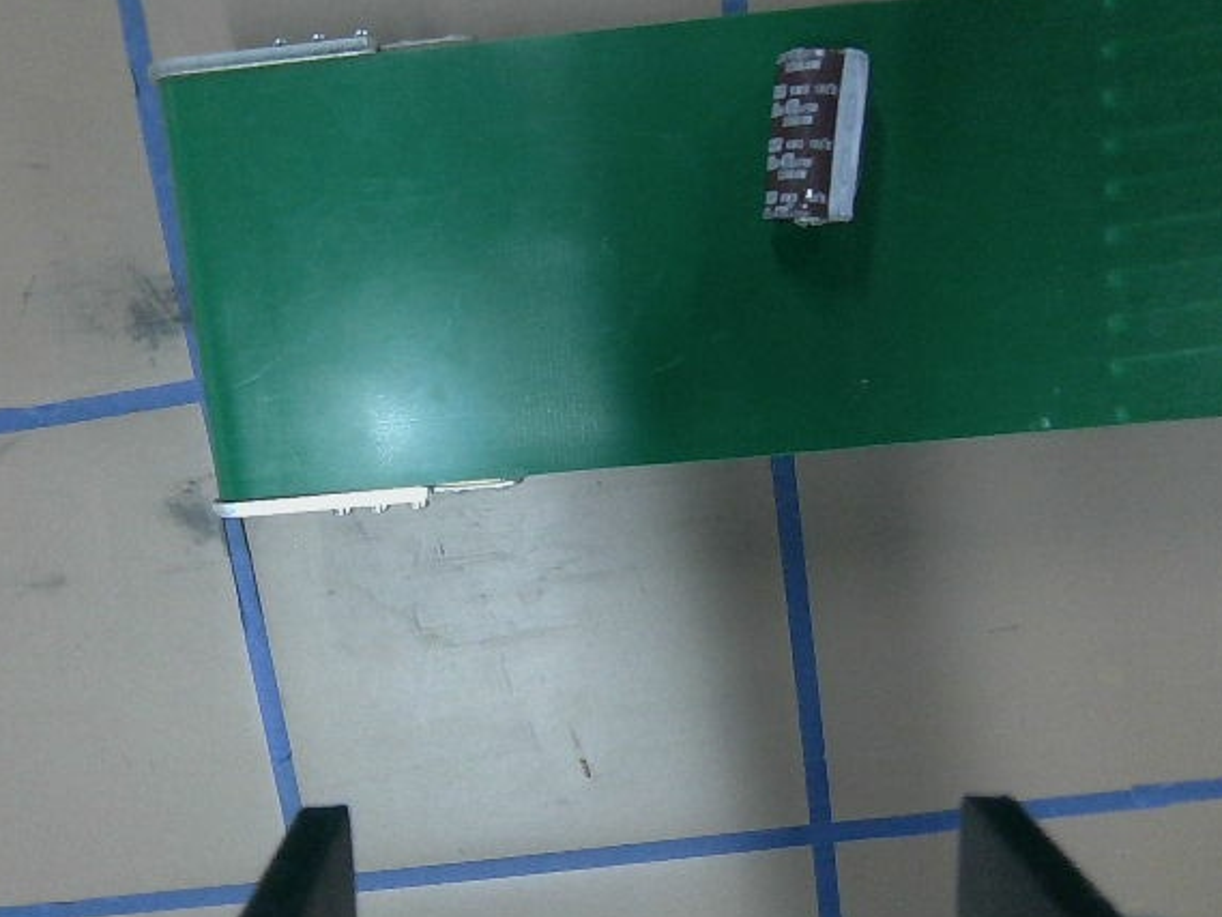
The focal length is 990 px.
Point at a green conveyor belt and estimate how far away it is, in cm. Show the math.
Pixel: (482, 260)
Opposite edges: (706, 23), (749, 455)
Size in pixels = √((749 − 706)² + (455 − 23)²) = 434 px
Actual size ≈ 14.8 cm
Depth = focal length × actual size / size in pixels = 990 × 14.8 / 434 = 33.8 cm
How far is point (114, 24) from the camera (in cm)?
41.0
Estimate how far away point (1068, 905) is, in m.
0.114
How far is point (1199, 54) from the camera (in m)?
0.337
